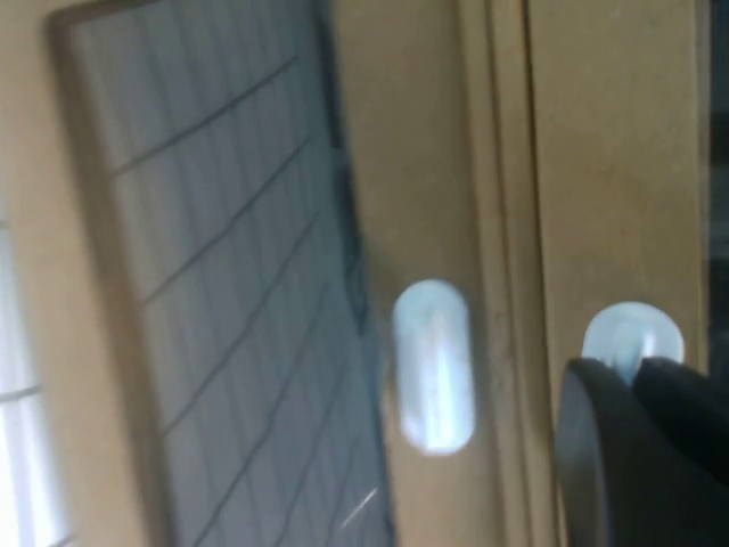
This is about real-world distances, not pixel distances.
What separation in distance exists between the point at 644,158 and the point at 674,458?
0.063 metres

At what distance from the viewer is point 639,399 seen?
105 mm

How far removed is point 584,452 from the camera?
102mm

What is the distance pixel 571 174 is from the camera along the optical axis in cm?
13.2

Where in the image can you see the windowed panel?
[218, 285]

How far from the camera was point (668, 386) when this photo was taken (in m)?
0.104

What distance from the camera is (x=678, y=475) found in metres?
0.079

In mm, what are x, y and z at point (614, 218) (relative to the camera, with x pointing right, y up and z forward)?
(49, 12, 130)

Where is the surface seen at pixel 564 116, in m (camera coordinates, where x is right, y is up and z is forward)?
(0.039, 0.031, 0.129)

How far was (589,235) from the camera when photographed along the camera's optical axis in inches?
5.25

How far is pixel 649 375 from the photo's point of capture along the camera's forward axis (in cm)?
10.9

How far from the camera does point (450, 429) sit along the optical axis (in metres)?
0.161
